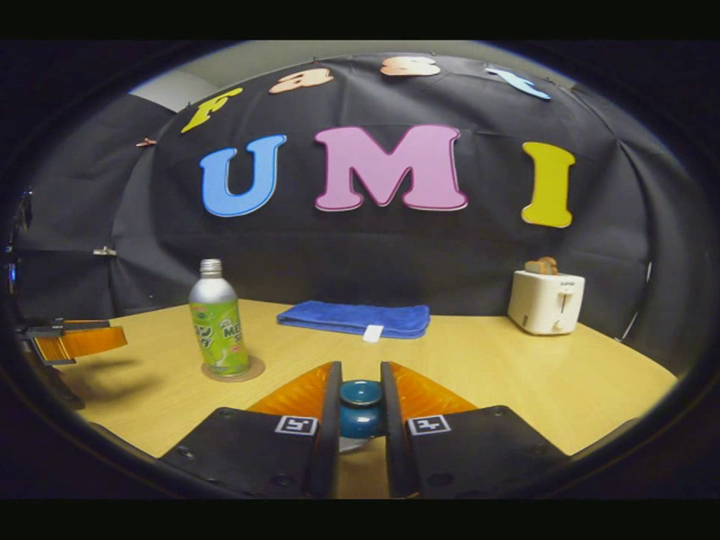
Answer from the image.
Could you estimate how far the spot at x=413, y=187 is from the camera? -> About 48.5 centimeters.
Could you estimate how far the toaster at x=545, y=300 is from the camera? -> About 34.6 centimeters.
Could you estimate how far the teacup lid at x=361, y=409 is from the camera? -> About 9.2 centimeters.
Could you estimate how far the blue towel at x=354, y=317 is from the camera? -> About 51.4 centimeters.
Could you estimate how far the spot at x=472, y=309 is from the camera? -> About 55.0 centimeters.
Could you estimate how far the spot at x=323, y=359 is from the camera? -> About 32.3 centimeters.
